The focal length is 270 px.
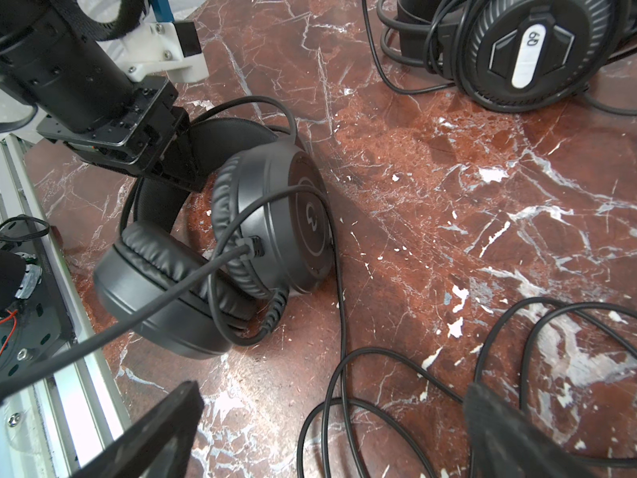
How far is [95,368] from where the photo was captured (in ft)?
0.815

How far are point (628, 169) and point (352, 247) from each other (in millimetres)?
213

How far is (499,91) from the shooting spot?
0.209 meters

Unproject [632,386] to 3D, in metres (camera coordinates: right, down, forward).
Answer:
(0.182, 0.080, 0.148)

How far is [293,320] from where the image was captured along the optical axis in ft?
0.711

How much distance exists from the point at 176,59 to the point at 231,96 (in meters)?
0.107

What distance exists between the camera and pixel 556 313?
164 mm

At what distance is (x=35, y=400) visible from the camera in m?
0.249

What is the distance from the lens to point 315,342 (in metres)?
0.205

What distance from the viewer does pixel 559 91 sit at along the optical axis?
199 millimetres

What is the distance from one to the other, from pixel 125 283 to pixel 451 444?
8.34 inches

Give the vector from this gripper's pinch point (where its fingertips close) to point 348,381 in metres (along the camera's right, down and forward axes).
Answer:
(0.019, 0.043, 0.095)

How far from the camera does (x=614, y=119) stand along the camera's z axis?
209 millimetres

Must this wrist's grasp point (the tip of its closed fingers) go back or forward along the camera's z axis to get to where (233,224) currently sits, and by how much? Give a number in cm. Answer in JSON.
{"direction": "forward", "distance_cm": 5.9}

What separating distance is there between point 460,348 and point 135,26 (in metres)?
0.333

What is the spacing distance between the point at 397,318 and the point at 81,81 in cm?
26.2

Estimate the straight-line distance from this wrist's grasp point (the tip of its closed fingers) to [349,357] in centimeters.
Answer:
10.1

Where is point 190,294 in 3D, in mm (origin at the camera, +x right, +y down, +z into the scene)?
(-74, 31, 161)

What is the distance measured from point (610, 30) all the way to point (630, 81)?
0.091 m

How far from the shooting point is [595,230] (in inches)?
7.21

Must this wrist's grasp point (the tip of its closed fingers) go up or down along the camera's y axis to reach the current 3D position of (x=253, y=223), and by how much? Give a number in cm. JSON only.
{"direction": "up", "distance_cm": 5.9}

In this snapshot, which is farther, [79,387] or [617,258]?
[79,387]

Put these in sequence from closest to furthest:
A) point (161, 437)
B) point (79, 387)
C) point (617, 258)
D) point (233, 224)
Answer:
point (161, 437)
point (233, 224)
point (617, 258)
point (79, 387)

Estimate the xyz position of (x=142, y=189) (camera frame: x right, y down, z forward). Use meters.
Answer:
(-0.160, -0.042, 0.254)

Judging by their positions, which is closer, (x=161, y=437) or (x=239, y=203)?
(x=161, y=437)

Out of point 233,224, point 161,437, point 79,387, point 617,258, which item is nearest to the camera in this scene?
point 161,437

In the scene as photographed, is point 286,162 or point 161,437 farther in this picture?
point 286,162
